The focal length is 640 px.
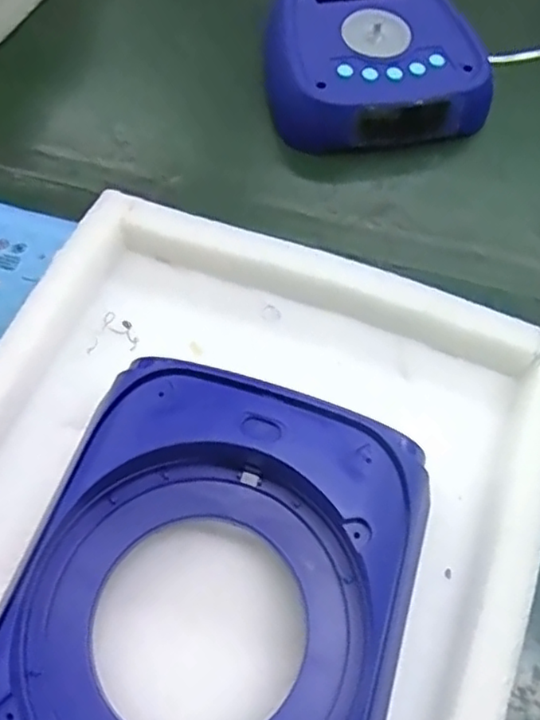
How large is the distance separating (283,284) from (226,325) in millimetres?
41

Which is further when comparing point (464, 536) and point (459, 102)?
point (459, 102)

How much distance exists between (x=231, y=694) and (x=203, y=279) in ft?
0.738

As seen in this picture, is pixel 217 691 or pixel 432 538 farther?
pixel 432 538

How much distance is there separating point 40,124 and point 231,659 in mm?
410

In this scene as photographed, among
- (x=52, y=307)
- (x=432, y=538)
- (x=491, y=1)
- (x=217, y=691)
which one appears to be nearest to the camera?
(x=217, y=691)

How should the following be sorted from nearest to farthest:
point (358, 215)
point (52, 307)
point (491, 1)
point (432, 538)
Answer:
point (432, 538) < point (52, 307) < point (358, 215) < point (491, 1)

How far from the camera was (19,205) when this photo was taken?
436mm

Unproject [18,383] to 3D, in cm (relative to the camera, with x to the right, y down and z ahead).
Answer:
(-13.5, 1.3, 34.1)

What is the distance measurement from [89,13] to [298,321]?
15.47 inches

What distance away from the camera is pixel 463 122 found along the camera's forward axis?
483 mm

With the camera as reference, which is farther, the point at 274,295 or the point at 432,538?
the point at 274,295

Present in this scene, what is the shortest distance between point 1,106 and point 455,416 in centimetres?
42.3

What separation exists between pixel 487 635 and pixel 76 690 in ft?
0.586

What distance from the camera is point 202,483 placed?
11.96 inches

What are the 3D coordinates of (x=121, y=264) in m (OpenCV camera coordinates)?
(-0.090, -0.058, 0.387)

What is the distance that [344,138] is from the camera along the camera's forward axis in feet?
1.568

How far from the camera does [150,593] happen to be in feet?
0.991

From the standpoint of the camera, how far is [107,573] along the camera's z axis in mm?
287

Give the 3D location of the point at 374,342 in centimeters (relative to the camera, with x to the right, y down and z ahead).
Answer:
(6.2, -1.0, 37.6)

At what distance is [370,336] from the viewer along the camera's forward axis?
0.377 meters

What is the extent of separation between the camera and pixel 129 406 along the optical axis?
0.991 feet

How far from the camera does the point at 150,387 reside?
302 millimetres
